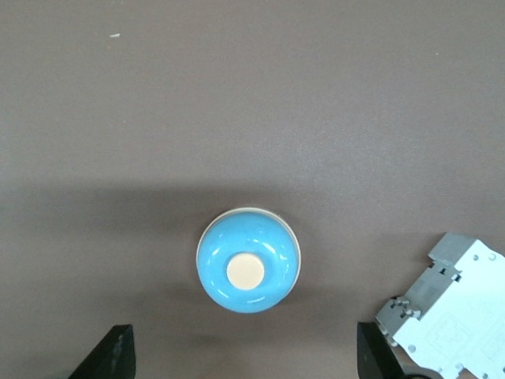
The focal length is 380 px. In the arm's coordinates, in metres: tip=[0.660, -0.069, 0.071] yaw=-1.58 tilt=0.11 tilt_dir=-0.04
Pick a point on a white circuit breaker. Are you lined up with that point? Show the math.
White circuit breaker: pixel (464, 311)
Going straight down, the gripper lands at: (249, 302)
Gap right in the picture ≈ 0.117 m
Gap up in the picture ≈ -0.007 m
Picture right, in the arm's axes = (cos(yaw), sin(yaw)) = (cos(-1.58), sin(-1.58)) = (-0.009, -1.000)
Picture up, in the arm's axes = (-sin(yaw), cos(yaw)) = (1.000, -0.009)
Move = gap right × picture right + gap up × picture up = 0.117 × (-0.009, -1.000) + (-0.007) × (1.000, -0.009) = (-0.008, -0.117) m
New position = tip + move = (0.660, -0.069) + (-0.008, -0.117) = (0.652, -0.186) m
Length of the move = √((-0.008)² + (-0.117)²) = 0.117 m
Lined up (within 0.02 m)? 0.117 ≥ 0.02, so no
